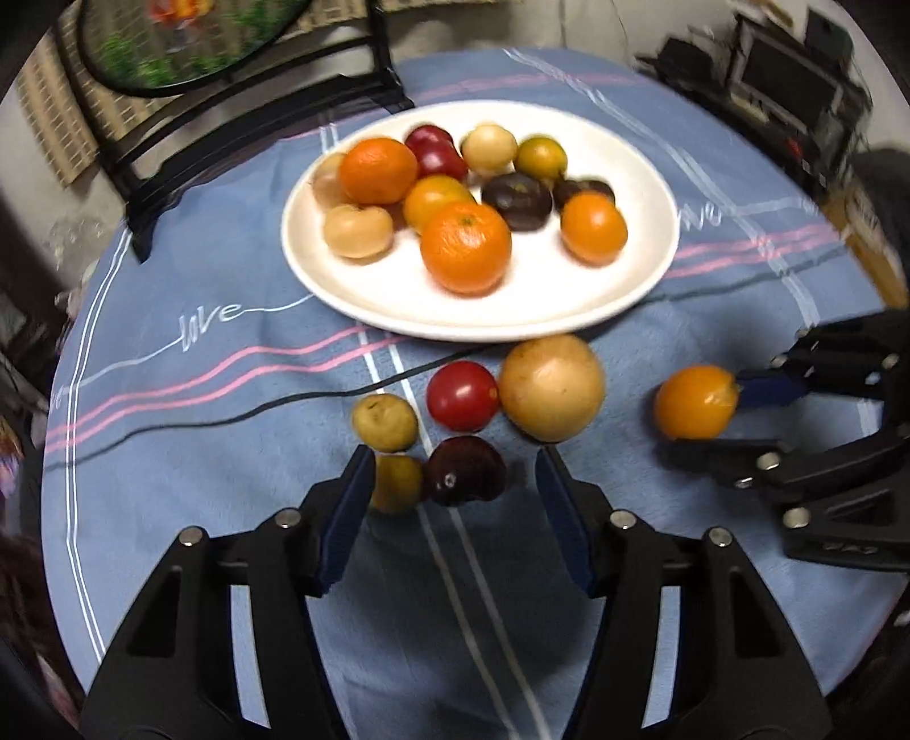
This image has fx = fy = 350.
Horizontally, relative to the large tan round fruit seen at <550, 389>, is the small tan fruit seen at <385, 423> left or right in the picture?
left
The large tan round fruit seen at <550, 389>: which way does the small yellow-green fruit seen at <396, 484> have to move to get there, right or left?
right
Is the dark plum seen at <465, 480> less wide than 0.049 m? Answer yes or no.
yes
